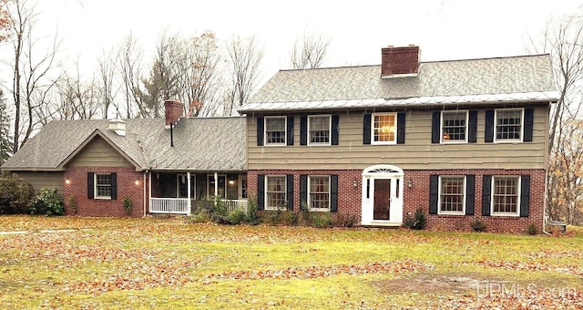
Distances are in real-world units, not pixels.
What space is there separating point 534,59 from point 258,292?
54.0 feet

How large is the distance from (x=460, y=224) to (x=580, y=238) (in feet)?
12.8

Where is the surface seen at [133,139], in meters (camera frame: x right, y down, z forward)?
(-8.36, -0.84, 24.62)

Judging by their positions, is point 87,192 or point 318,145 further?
point 87,192

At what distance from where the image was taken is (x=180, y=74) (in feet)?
124

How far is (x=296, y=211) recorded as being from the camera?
19.4 meters

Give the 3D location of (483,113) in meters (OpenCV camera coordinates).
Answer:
(7.07, -1.53, 17.17)

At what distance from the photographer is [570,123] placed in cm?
2850

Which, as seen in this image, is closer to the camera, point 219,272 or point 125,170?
point 219,272

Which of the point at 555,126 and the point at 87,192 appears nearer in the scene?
the point at 87,192

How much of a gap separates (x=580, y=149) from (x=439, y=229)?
17.5 metres

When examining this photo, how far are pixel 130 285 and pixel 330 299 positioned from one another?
363 cm

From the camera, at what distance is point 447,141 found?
17.7 meters

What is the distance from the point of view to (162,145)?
24328 mm

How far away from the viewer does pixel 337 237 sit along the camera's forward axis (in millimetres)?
15555

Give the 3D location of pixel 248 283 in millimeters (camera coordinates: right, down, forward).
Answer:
(-803, 2374, 8641)

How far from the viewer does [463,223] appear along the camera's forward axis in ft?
57.3

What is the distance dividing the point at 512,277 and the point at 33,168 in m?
23.4

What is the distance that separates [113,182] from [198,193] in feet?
13.4

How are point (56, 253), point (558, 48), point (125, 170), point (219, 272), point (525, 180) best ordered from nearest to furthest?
point (219, 272)
point (56, 253)
point (525, 180)
point (125, 170)
point (558, 48)

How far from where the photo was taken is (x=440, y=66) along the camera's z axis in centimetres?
2012

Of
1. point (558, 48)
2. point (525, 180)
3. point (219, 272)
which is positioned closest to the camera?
point (219, 272)

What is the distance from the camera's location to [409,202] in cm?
1812
